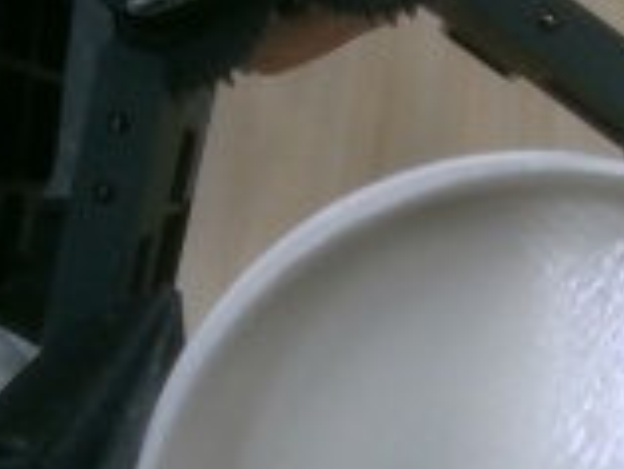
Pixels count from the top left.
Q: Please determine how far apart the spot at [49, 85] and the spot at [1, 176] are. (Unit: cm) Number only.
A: 1.5
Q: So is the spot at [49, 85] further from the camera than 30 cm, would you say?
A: nope
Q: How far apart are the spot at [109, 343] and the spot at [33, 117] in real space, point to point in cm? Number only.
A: 6.1
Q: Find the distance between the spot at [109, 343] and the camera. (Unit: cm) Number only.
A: 8.5
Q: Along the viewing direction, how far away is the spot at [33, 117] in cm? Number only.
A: 13.5
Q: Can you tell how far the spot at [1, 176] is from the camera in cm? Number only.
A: 13.3
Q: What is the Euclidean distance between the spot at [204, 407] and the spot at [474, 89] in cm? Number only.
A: 22.1
